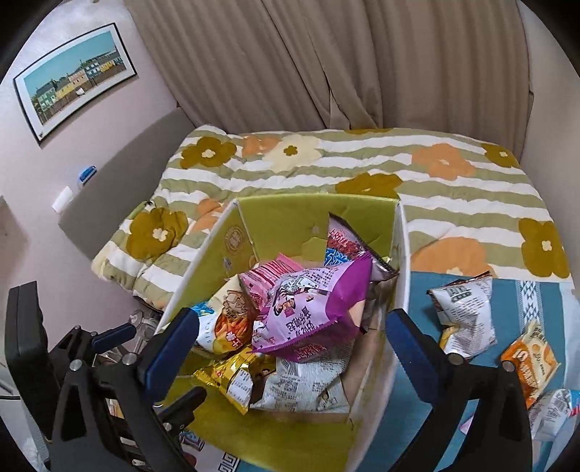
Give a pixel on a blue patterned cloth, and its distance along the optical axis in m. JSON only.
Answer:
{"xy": [420, 290], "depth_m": 0.288}

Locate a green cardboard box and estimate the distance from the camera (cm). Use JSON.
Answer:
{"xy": [275, 214], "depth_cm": 33.9}

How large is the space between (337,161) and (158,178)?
3.185ft

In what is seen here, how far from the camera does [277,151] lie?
1.001 m

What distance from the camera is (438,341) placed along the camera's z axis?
237mm

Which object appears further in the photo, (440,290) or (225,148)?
(225,148)

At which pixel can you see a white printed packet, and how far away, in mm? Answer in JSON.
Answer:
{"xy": [301, 385], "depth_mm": 196}

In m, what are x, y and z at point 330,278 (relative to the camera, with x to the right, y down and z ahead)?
(0.035, 0.027, 0.197)

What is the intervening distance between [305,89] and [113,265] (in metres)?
1.262

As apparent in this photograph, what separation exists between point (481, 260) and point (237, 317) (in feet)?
2.046

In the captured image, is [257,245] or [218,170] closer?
[257,245]

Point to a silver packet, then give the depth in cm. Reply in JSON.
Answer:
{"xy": [464, 316], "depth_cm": 19.0}

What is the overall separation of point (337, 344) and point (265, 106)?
1382mm

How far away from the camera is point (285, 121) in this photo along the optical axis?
1227 mm

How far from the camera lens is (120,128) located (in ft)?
2.807

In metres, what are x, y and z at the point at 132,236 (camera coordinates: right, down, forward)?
(-0.662, -0.049, 0.758)

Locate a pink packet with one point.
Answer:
[270,276]

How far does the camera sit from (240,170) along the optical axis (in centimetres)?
100.7

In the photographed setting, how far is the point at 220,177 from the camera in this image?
3.180 ft

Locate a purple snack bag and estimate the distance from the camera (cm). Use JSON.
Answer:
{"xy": [311, 308], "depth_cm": 18.6}

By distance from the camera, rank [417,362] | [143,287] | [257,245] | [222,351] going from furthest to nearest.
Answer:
[143,287], [257,245], [222,351], [417,362]

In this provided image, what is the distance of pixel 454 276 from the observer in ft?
0.938

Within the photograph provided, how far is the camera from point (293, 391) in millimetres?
197
